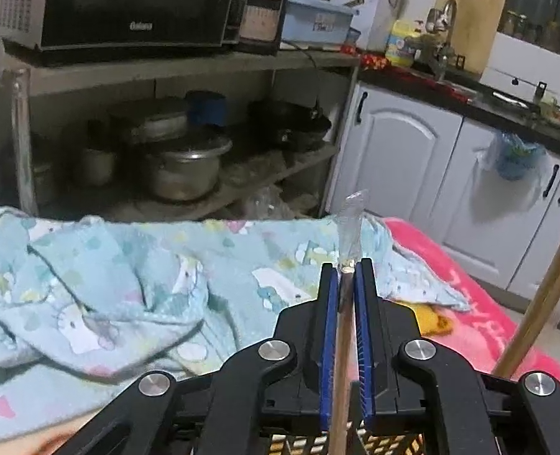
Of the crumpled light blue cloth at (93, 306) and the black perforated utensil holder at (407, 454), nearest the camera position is the black perforated utensil holder.
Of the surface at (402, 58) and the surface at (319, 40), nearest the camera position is the surface at (319, 40).
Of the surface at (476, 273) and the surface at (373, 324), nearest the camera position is the surface at (373, 324).
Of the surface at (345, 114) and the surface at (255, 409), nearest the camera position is the surface at (255, 409).
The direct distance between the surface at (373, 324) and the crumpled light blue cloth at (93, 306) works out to thirty-six centimetres.
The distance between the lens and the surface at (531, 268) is one hundred twenty-four centimetres.
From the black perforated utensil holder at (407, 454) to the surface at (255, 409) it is twenty-seven centimetres.
